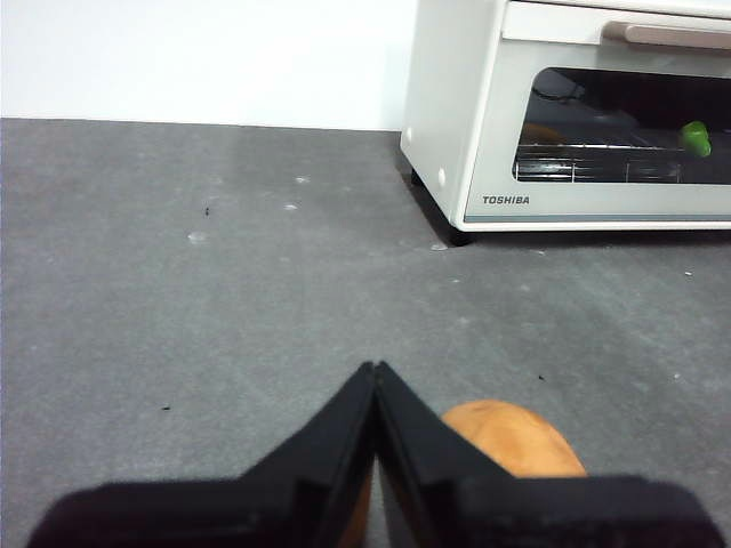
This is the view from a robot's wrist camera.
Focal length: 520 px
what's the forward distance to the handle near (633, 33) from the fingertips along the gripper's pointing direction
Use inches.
11.0 in forward.

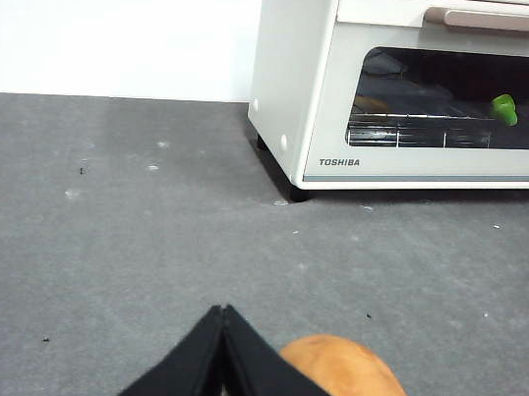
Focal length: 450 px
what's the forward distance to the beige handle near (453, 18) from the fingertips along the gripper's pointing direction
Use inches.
10.9 in forward.

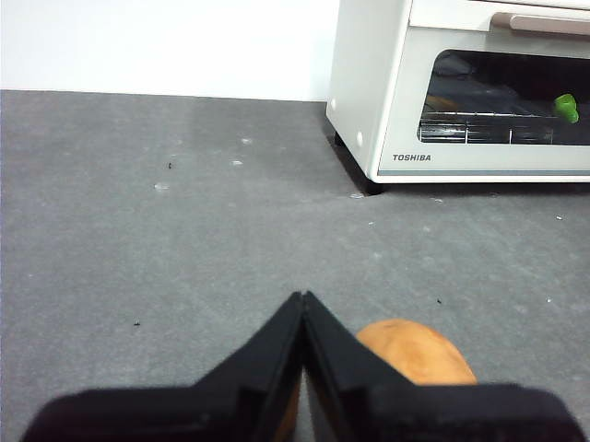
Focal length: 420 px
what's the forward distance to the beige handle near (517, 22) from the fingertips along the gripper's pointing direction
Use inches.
10.9 in forward.

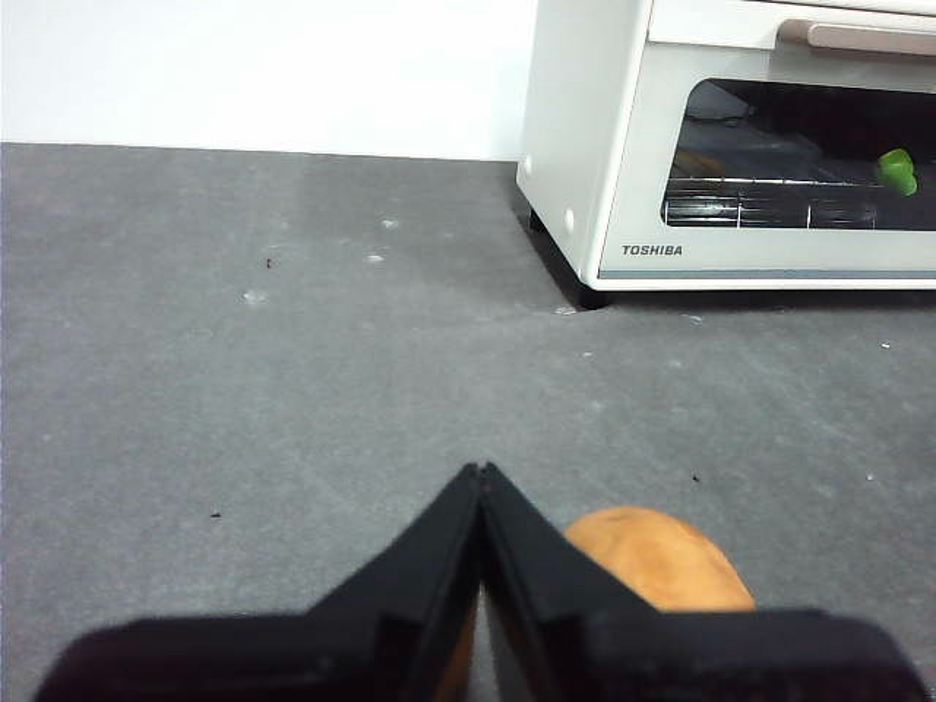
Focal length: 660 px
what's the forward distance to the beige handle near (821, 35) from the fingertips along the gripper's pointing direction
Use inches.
10.9 in forward.

